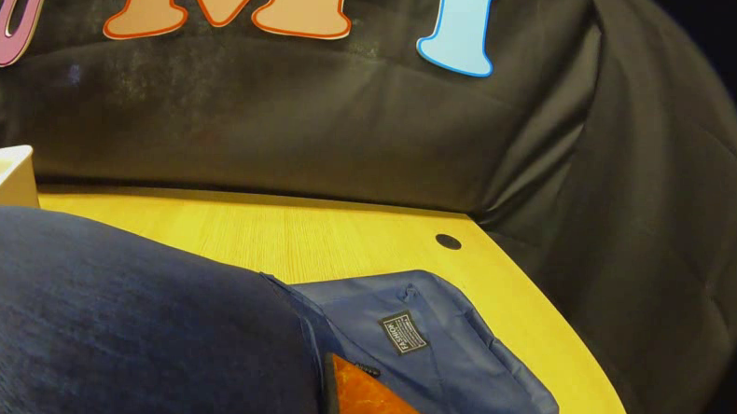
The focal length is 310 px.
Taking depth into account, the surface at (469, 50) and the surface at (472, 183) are thirteen inches apart.
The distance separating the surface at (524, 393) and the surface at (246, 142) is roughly twenty inches.
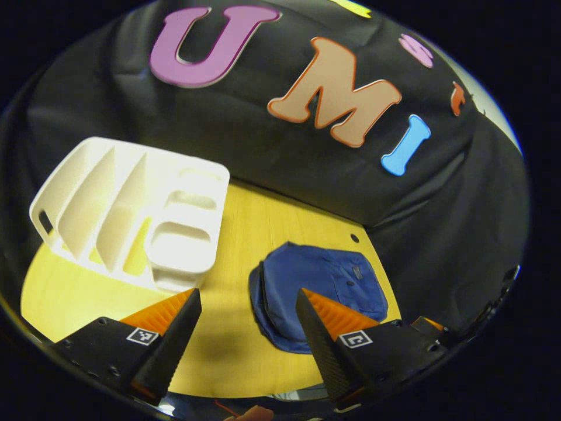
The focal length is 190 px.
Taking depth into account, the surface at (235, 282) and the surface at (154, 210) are eleven inches apart.
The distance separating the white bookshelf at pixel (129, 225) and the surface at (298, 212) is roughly twenty-three inches.
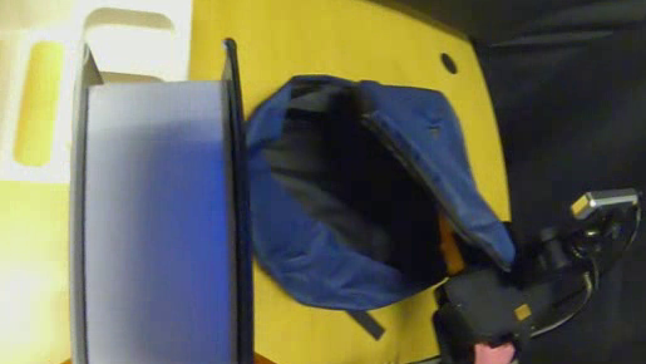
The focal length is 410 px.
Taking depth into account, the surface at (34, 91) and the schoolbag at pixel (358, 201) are eighteen inches apart.
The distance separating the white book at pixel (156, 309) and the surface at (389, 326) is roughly twenty-four inches.
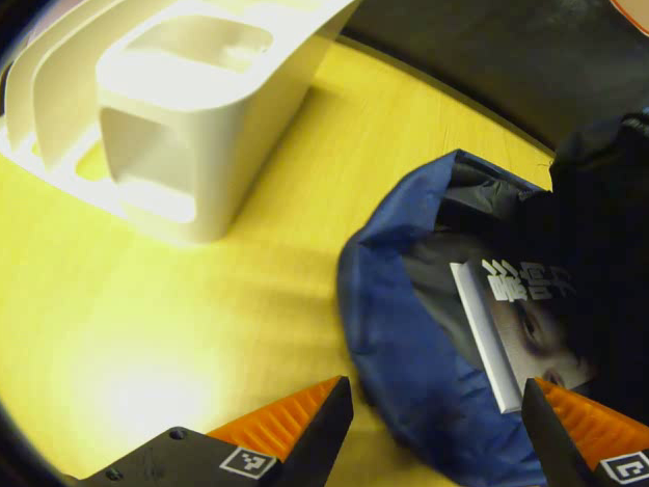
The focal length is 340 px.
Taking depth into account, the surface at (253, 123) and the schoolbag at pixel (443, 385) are ten inches apart.
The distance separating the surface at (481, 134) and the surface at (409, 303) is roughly sixteen inches.
